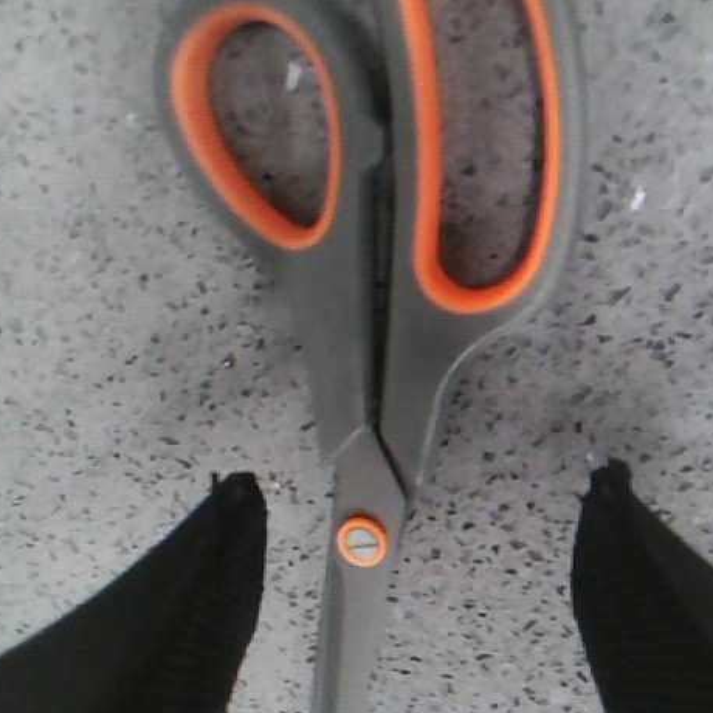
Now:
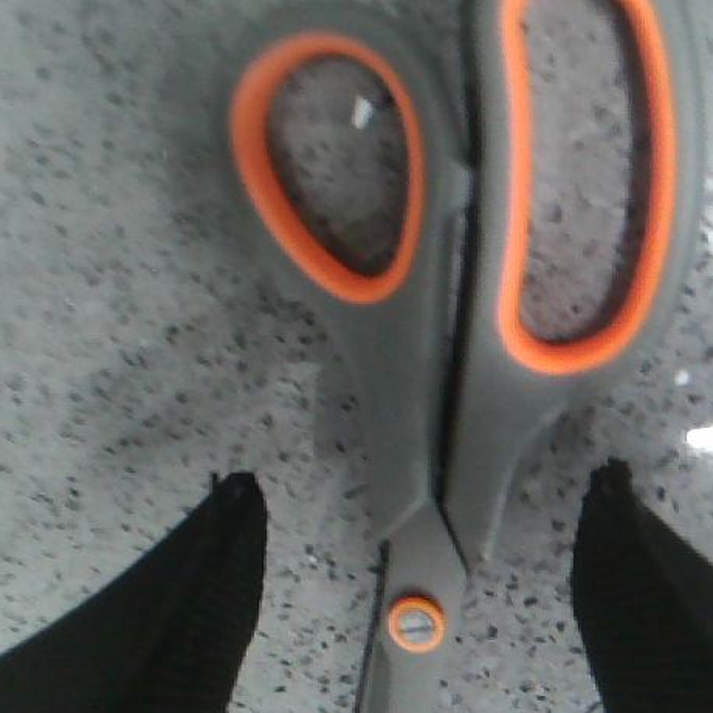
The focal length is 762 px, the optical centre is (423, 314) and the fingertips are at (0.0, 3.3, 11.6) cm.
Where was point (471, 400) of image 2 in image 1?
[396, 337]
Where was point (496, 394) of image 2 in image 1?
[418, 332]
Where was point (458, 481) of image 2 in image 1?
[390, 412]
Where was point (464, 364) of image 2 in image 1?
[390, 304]
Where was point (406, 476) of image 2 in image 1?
[346, 407]
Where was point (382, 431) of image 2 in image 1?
[321, 366]
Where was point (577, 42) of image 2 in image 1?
[478, 6]
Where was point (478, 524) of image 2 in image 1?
[411, 452]
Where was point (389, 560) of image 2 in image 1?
[338, 484]
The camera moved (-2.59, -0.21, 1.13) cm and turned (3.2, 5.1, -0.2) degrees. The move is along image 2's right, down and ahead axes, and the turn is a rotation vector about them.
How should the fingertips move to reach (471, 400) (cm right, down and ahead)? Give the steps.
In image 1: (396, 337)
Lens distortion: small
Without the rotation = (396, 337) rotated by (-3.2, -5.1, 0.2) degrees = (327, 380)
Parallax in x = 327 - 471 = -144 px
Pixels from centre = 327 - 423 = -96 px
Depth = (focal length * move right - pixels from centre * move ahead) / parallax = (762 * (-2.59) - (-96) * 1.13) / (-144) = (-1973.58 - (-108.48)) / (-144) = -1865.1 / (-144) = 13.0 cm
Right of the camera = (x - centre x) * depth / focal length = (471 - 423) * 13.0 / 762 = 0.8 cm
Down from the camera = (y - centre y) * depth / focal length = (400 - 314) * 13.0 / 762 = 1.5 cm
From the fingertips = (right, down, depth) - fingertips = (0.8, 1.5, 13.0) - (0.0, 3.3, 11.6) = (0.8, -1.8, 1.4) cm
If I closed now, would that point be between the fingertips? no
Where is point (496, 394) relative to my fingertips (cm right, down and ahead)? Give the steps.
In image 1: (418, 332)
Lens distortion: small
Without the rotation = (418, 332) rotated by (-3.2, -5.1, 0.2) degrees = (350, 375)
Parallax in x = 350 - 496 = -146 px
Pixels from centre = 350 - 423 = -73 px
Depth = (focal length * move right - pixels from centre * move ahead) / parallax = (762 * (-2.59) - (-73) * 1.13) / (-146) = (-1973.58 - (-82.49)) / (-146) = -1891.09 / (-146) = 13.0 cm
Right of the camera = (x - centre x) * depth / focal length = (496 - 423) * 13.0 / 762 = 1.2 cm
Down from the camera = (y - centre y) * depth / focal length = (394 - 314) * 13.0 / 762 = 1.4 cm
From the fingertips = (right, down, depth) - fingertips = (1.2, 1.4, 13.0) - (0.0, 3.3, 11.6) = (1.2, -1.9, 1.4) cm
If I closed now, would that point be between the fingertips? no
